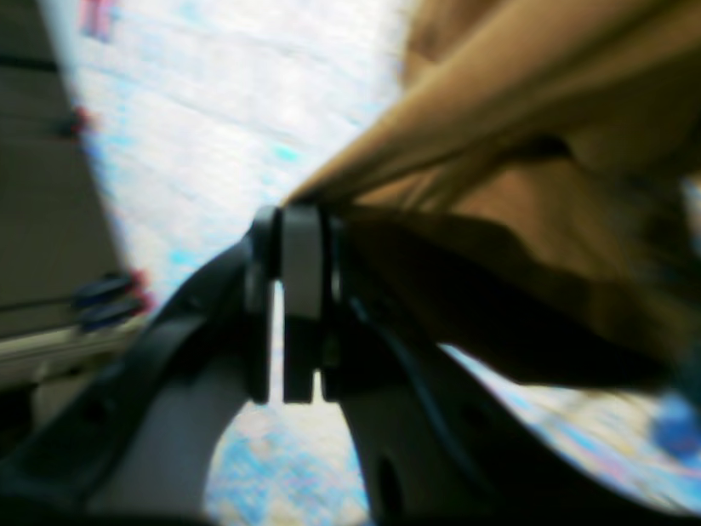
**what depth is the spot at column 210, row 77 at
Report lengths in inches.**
20 in

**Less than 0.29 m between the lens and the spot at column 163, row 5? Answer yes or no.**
no

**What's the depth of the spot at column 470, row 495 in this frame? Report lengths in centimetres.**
6 cm

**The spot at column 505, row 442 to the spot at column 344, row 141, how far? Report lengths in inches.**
14 in

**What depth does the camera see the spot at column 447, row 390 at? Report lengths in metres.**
0.07 m

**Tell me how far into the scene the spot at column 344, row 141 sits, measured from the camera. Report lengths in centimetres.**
38 cm

